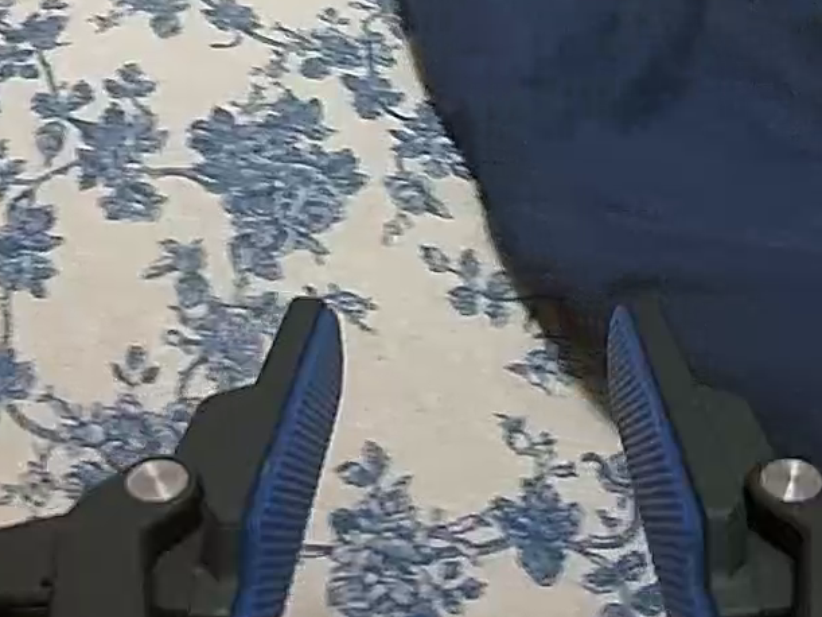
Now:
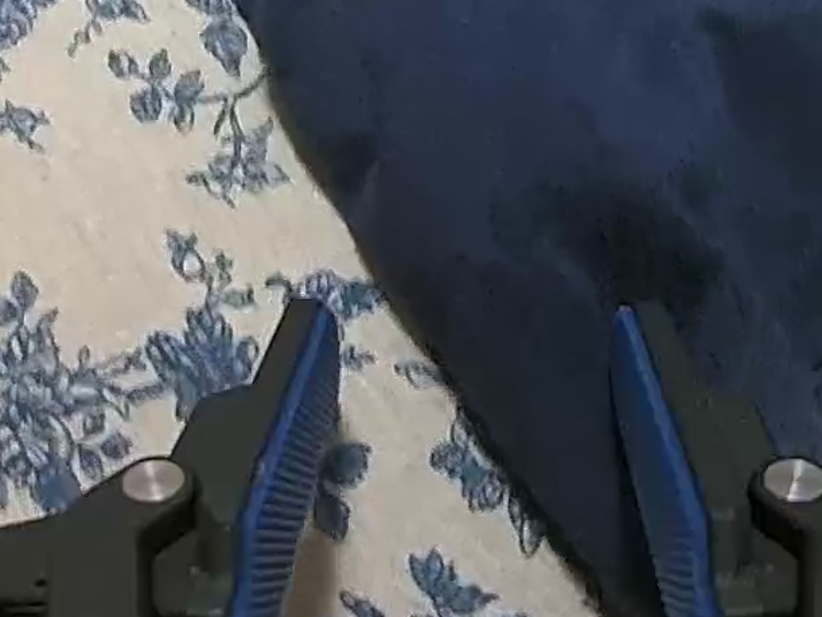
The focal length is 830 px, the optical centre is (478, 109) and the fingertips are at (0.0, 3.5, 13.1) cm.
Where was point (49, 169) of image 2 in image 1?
[382, 350]
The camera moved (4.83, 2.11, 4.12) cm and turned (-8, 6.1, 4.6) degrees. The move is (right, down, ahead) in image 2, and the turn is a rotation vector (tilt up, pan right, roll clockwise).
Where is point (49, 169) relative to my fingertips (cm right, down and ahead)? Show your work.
Same point in image 1: (382, 350)
Lens distortion: too large to triangulate
Depth by eye ≈ 15.3 cm
Right of the camera ≈ -8.8 cm
Down from the camera ≈ 1.2 cm
Offset = (right, down, depth) − fingertips = (-8.8, 1.2, 15.3) − (0.0, 3.5, 13.1) = (-8.8, -2.3, 2.2) cm
Is that point where the fingertips would close? no
